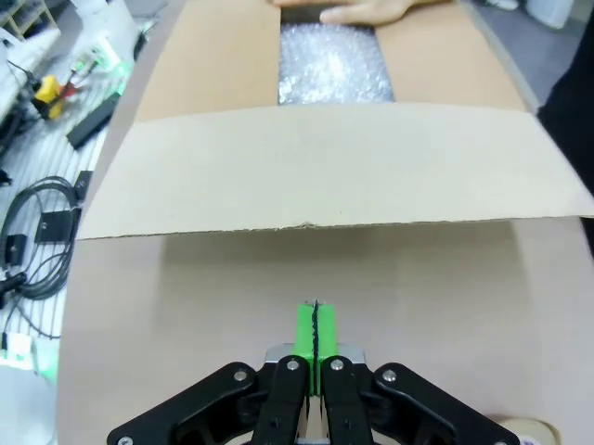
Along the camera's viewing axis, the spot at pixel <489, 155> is 19.3 centimeters out.
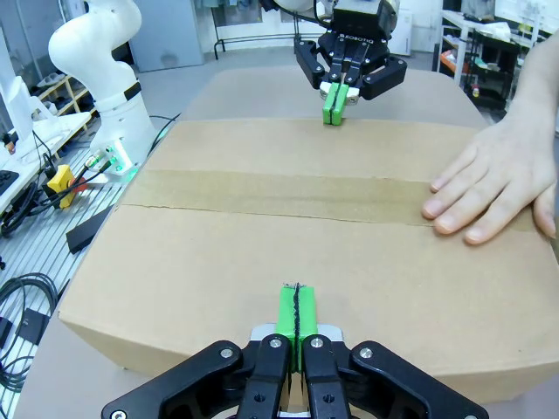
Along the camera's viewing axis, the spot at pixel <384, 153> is 26.1 centimeters out.
